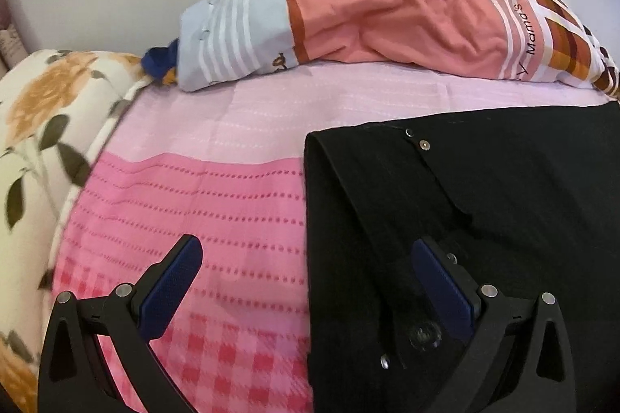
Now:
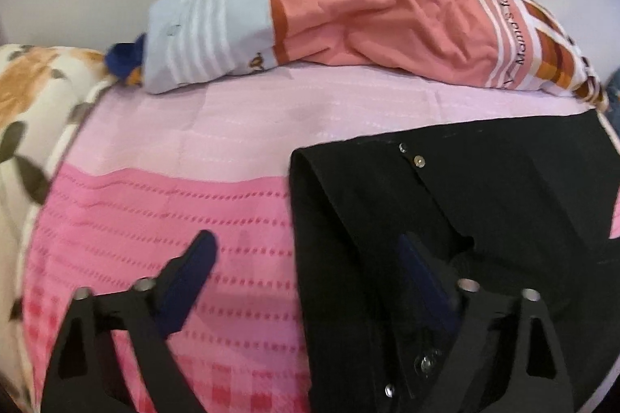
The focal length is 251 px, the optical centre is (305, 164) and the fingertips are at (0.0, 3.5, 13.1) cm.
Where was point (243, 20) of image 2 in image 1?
[265, 25]
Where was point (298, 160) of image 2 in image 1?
[311, 143]
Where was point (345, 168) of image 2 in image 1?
[354, 151]
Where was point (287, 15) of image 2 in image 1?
[303, 19]
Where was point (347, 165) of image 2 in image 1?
[355, 148]
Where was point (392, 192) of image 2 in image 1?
[396, 171]
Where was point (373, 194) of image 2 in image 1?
[377, 172]
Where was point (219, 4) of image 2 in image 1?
[243, 11]
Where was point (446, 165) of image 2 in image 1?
[451, 149]
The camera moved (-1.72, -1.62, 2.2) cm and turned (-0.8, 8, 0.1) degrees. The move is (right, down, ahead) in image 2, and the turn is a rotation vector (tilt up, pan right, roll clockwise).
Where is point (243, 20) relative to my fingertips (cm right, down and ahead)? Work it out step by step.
In image 1: (265, 25)
Lens distortion: too large to triangulate
Depth by eye ≈ 20.2 cm
Right of the camera ≈ -5.8 cm
Down from the camera ≈ -13.5 cm
Offset = (right, down, depth) - fingertips = (-5.8, -13.5, 20.2) - (0.0, 3.5, 13.1) = (-5.8, -17.0, 7.1) cm
If I closed now, would that point be between the fingertips? no
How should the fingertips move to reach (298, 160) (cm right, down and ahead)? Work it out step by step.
In image 1: (311, 143)
Lens distortion: small
Without the rotation = (311, 143) rotated by (0.8, -8, -0.1) degrees = (276, 139)
Parallax in x = 276 - 298 = -22 px
Pixels from centre = 276 - 305 = -29 px
Depth = (focal length * move right - pixels from centre * move ahead) / parallax = (251 * (-1.72) - (-29) * 2.2) / (-22) = (-431.72 - (-63.8)) / (-22) = -367.92 / (-22) = 16.7 cm
Right of the camera = (x - centre x) * depth / focal length = (298 - 305) * 16.7 / 251 = -0.5 cm
Down from the camera = (y - centre y) * depth / focal length = (160 - 164) * 16.7 / 251 = -0.3 cm
Offset = (right, down, depth) - fingertips = (-0.5, -0.3, 16.7) - (0.0, 3.5, 13.1) = (-0.5, -3.8, 3.6) cm
If I closed now, would that point be between the fingertips? no
